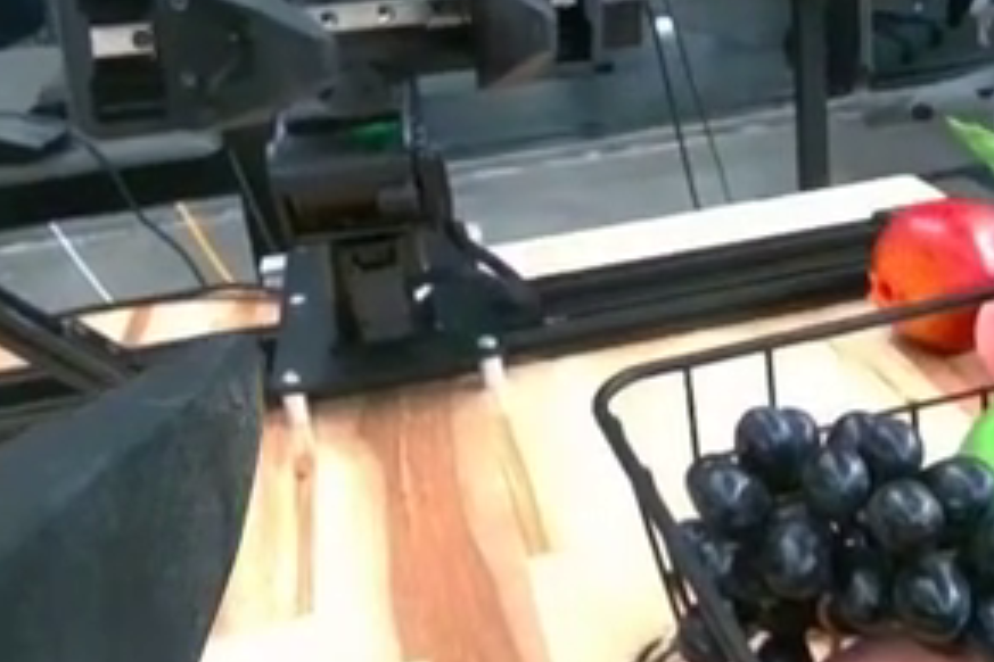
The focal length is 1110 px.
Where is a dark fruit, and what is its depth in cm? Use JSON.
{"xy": [729, 496], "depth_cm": 35.9}
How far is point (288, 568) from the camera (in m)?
0.463
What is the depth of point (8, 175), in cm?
86.9
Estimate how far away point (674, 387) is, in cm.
56.4
